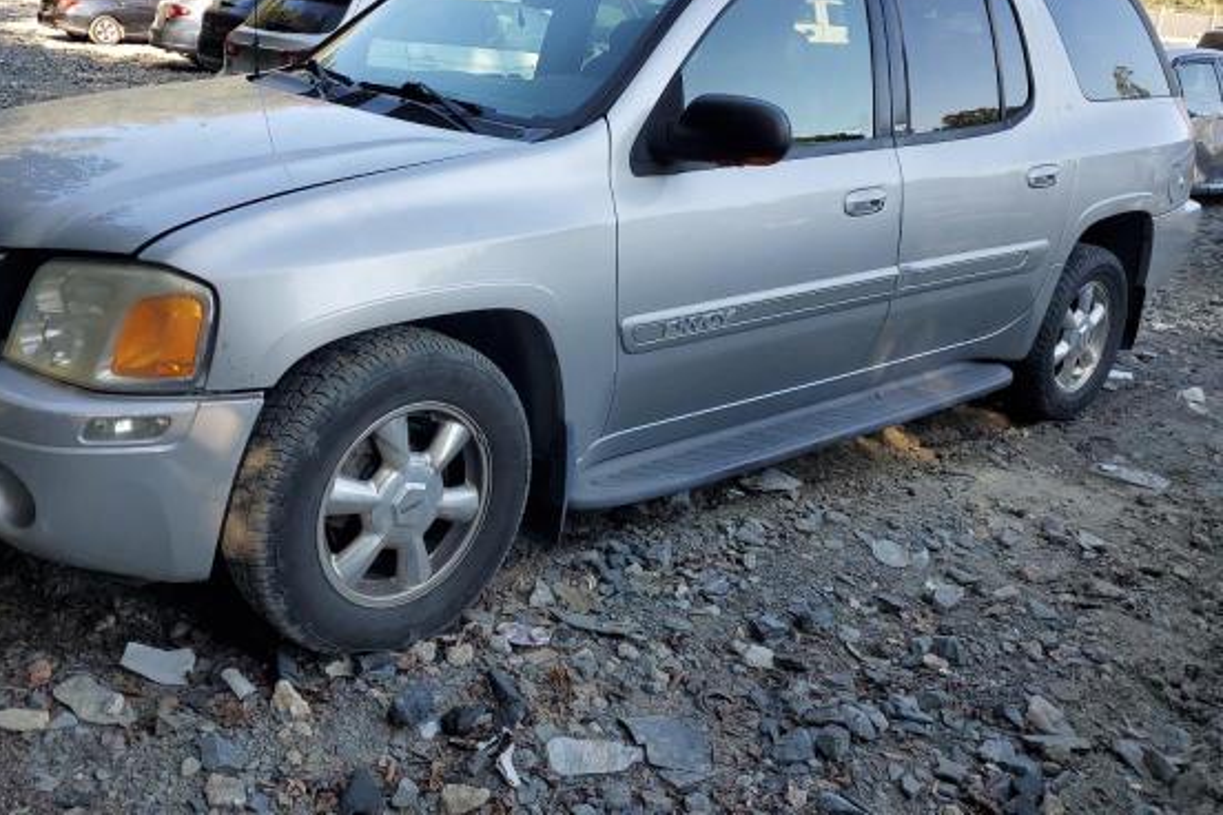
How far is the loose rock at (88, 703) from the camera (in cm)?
268.2
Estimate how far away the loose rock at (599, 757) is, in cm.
271.9
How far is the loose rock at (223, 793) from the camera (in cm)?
247.1
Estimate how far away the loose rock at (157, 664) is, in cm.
283.2
